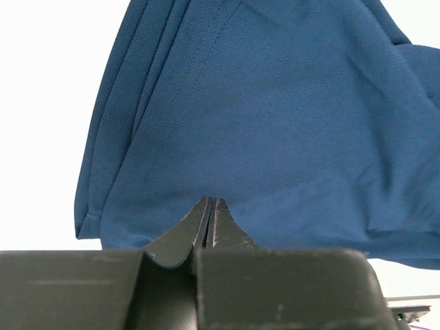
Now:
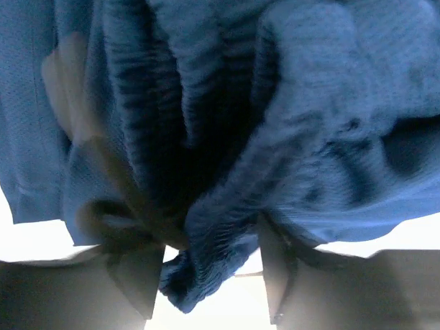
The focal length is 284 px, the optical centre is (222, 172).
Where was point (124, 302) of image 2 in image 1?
on the gripper
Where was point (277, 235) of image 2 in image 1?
on the gripper
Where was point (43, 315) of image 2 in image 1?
on the gripper
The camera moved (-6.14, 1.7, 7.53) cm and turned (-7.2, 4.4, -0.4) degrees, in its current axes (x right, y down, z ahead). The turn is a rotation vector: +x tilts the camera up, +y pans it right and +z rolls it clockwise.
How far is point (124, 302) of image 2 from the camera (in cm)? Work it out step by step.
Match in image 1: it moves with the camera, so can't triangulate
Estimated depth ~ 6.8 cm
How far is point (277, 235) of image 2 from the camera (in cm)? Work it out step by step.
Match in image 1: it moves with the camera, so can't triangulate
Estimated depth ~ 9.2 cm
